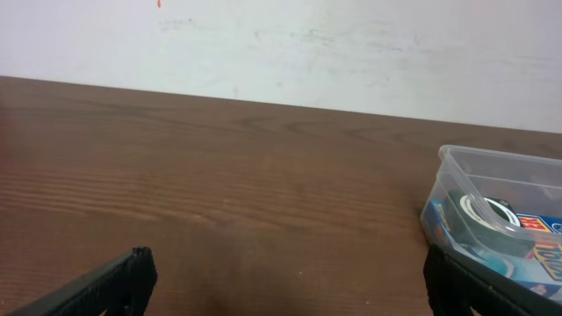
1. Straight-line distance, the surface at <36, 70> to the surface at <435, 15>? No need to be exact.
About 78 cm.
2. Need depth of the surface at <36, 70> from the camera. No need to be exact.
About 56 cm.
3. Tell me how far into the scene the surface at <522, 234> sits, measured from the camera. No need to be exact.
About 23 cm.
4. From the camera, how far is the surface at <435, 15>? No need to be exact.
About 52 cm.
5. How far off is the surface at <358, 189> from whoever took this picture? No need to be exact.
About 40 cm.
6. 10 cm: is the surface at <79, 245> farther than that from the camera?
Yes.
